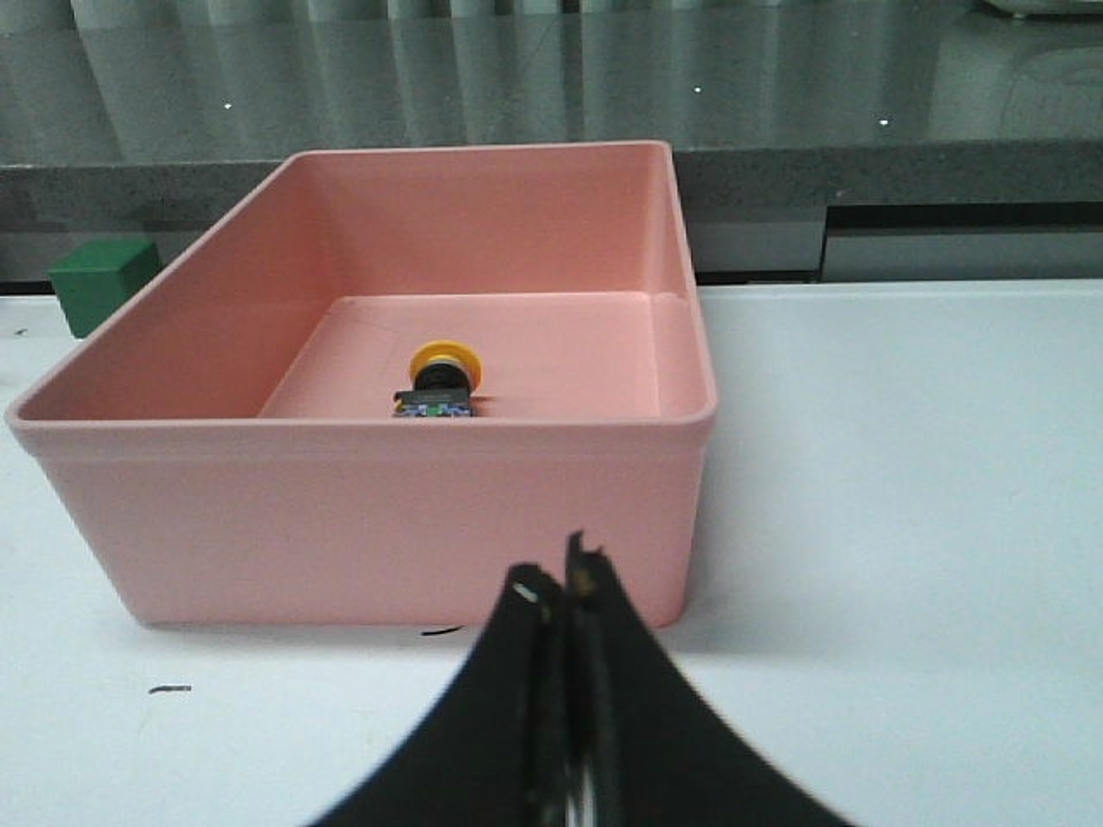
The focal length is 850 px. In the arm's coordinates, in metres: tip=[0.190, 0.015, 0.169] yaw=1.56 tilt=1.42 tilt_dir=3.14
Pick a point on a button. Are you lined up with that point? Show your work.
Button: pixel (443, 379)
Where the gripper would land if it went straight down: below the picture
Error right in the picture ≈ -0.065 m
Error up in the picture ≈ 0.291 m
Picture right, in the arm's axes = (cos(yaw), sin(yaw)) = (cos(1.56), sin(1.56)) = (0.011, 1.000)
Picture up, in the arm's axes = (-sin(yaw), cos(yaw)) = (-1.000, 0.011)
Move = error right × picture right + error up × picture up = -0.065 × (0.011, 1.000) + 0.291 × (-1.000, 0.011) = (-0.292, -0.062) m
New position = tip + move = (0.190, 0.015) + (-0.292, -0.062) = (-0.102, -0.047) m
Length of the move = √((-0.292)² + (-0.062)²) = 0.299 m
Lined up (within 0.02 m)? 0.299 ≥ 0.02, so no
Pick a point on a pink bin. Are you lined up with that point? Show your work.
Pink bin: pixel (398, 516)
Where the gripper would land if it went straight down: below the picture
Error right in the picture ≈ -0.063 m
Error up in the picture ≈ 0.151 m
Picture right, in the arm's axes = (cos(yaw), sin(yaw)) = (cos(1.56), sin(1.56)) = (0.011, 1.000)
Picture up, in the arm's axes = (-sin(yaw), cos(yaw)) = (-1.000, 0.011)
Move = error right × picture right + error up × picture up = -0.063 × (0.011, 1.000) + 0.151 × (-1.000, 0.011) = (-0.152, -0.061) m
New position = tip + move = (0.190, 0.015) + (-0.152, -0.061) = (0.038, -0.046) m
Length of the move = √((-0.152)² + (-0.061)²) = 0.164 m
Lined up (within 0.02 m)? 0.164 ≥ 0.02, so no
